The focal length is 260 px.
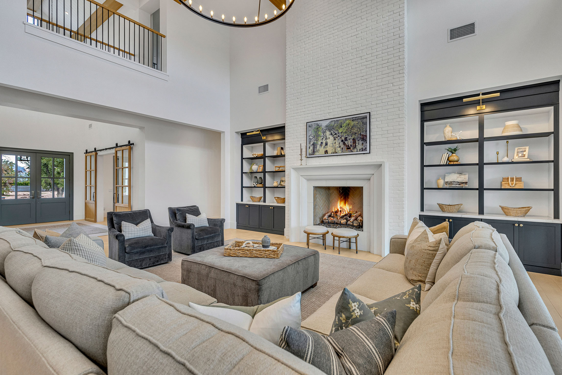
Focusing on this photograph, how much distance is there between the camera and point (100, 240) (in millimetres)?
2828

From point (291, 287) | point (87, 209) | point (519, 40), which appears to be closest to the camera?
point (291, 287)

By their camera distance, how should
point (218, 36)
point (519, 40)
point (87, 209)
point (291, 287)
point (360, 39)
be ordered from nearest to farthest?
1. point (291, 287)
2. point (519, 40)
3. point (360, 39)
4. point (218, 36)
5. point (87, 209)

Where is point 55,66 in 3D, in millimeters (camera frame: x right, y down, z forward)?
(-3507, -1881, 3992)

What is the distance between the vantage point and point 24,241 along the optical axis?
4.43 ft

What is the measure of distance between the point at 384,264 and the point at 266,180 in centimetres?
441

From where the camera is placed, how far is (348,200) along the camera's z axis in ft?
17.8

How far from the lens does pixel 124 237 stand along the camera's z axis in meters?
3.45

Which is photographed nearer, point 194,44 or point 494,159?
point 494,159

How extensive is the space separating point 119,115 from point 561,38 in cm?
731

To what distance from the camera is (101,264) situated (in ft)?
6.76

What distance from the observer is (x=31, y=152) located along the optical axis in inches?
302

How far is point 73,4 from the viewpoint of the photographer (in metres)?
7.37

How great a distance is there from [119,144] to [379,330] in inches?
311

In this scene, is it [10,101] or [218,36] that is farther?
[218,36]

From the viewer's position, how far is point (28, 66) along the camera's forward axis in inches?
148

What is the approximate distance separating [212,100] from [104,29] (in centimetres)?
462

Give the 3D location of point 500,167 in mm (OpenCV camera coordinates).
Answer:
(3424, -315, 4012)

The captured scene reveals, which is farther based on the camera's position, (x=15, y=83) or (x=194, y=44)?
(x=194, y=44)

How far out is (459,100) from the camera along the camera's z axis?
4.18 meters

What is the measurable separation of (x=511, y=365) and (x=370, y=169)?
14.3 feet

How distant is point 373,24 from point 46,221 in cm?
1034

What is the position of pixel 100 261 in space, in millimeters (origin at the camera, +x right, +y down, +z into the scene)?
(-1446, 592, 2059)
